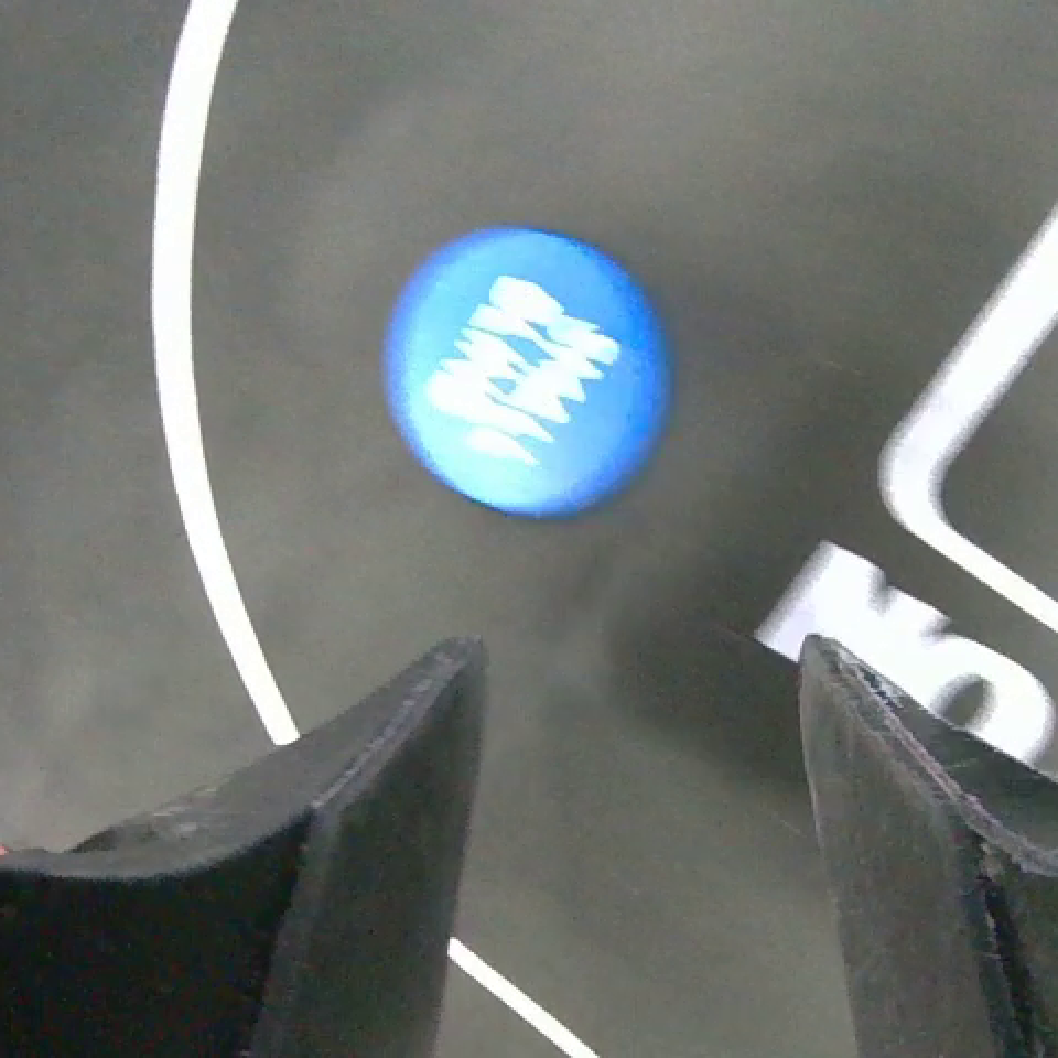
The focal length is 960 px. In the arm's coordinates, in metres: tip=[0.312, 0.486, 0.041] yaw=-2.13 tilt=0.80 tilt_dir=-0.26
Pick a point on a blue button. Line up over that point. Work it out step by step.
Blue button: pixel (523, 351)
Where the gripper would land: (675, 682)
Offset right in the image ≈ -0.024 m
Offset up in the image ≈ 0.058 m
Image right, in the arm's axes = (cos(yaw), sin(yaw)) = (cos(-2.13), sin(-2.13)) = (-0.531, -0.848)
Image up, in the arm's axes = (-sin(yaw), cos(yaw)) = (0.848, -0.531)
Move = offset right × image right + offset up × image up = -0.024 × (-0.531, -0.848) + 0.058 × (0.848, -0.531) = (0.062, -0.010) m
New position = tip + move = (0.312, 0.486) + (0.062, -0.010) = (0.374, 0.476) m
Length of the move = √(0.062² + (-0.010)²) = 0.063 m
Lined up already (within 0.02 m)? 0.063 ≥ 0.02, so no
